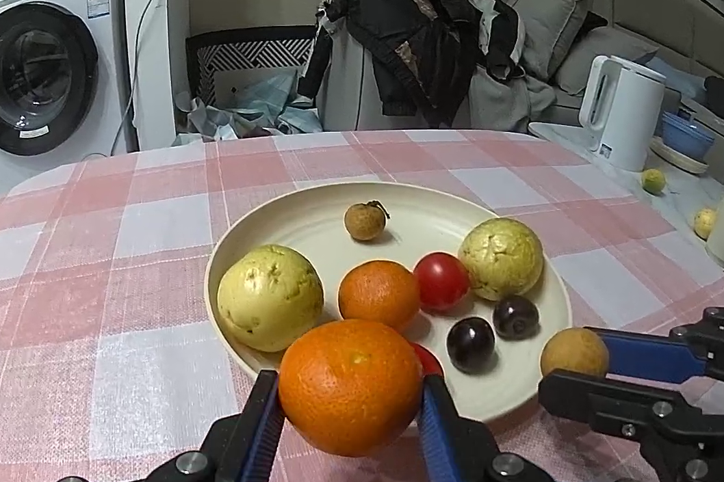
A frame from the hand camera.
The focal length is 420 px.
Is the smaller green-yellow fruit located at [652, 177]'s pixel x-coordinate less than half the image width? Format: JSON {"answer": "no"}
If I nudge the smaller green-yellow fruit located at [652, 177] closer to the orange located at [352, 377], which way does it travel in the photo, left or right? Format: JSON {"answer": "left"}
With the least rotation, the arm should get the washing machine located at [40, 22] off the edge of the image. Should the camera yaw right or left? Format: JSON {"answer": "right"}
